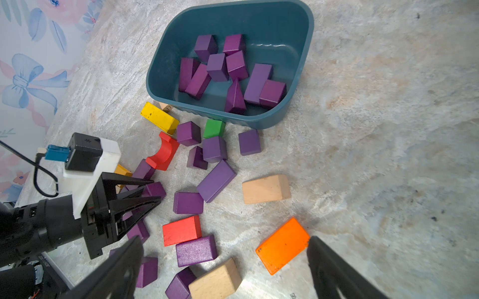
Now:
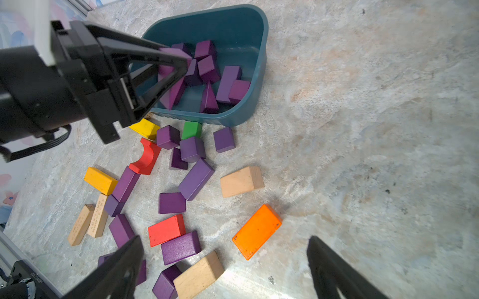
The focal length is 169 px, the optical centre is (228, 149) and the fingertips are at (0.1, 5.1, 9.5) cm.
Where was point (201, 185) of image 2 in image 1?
[222, 188]
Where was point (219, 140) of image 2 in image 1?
[245, 143]
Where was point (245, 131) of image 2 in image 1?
[273, 135]
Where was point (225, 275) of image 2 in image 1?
[243, 285]
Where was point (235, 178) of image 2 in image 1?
[260, 185]
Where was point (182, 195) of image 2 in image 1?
[201, 196]
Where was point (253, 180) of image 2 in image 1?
[281, 190]
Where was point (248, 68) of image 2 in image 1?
[281, 68]
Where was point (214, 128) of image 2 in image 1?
[238, 129]
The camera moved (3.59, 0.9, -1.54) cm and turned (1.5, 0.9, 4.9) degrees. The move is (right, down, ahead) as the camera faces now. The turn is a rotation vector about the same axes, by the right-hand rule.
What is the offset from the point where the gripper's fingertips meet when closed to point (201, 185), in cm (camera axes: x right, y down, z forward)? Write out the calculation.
In image 1: (222, 188)
Lens distortion: small
With the camera's turn undone = (222, 188) rotated by (-1.5, -0.9, -4.9) degrees = (223, 193)
Parallax in x = 223 - 201 = 22 px
Pixels from centre = 223 - 228 = -5 px
Depth = (focal length * move right - pixels from centre * move ahead) / parallax = (169 * 3.59 - (-5) * (-1.54)) / 22 = (606.71 - 7.7) / 22 = 599.01 / 22 = 27.2 cm
Right of the camera ~ -4.4 cm
Down from the camera ~ 5.5 cm
Offset = (right, down, depth) - fingertips = (-4.4, 5.5, 27.2) - (0.1, 5.1, 9.5) = (-4.5, 0.4, 17.7) cm
Would closing now pinch that exact spot? no
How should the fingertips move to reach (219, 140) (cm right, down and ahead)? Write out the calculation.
In image 1: (245, 143)
Lens distortion: small
With the camera's turn undone = (245, 143) rotated by (-1.5, -0.9, -4.9) degrees = (242, 146)
Parallax in x = 242 - 219 = 23 px
Pixels from centre = 242 - 228 = 14 px
Depth = (focal length * move right - pixels from centre * move ahead) / parallax = (169 * 3.59 - 14 * (-1.54)) / 23 = (606.71 - (-21.56)) / 23 = 628.27 / 23 = 27.3 cm
Right of the camera ~ -1.5 cm
Down from the camera ~ -1.3 cm
Offset = (right, down, depth) - fingertips = (-1.5, -1.3, 27.3) - (0.1, 5.1, 9.5) = (-1.6, -6.4, 17.8) cm
Would closing now pinch that exact spot? no
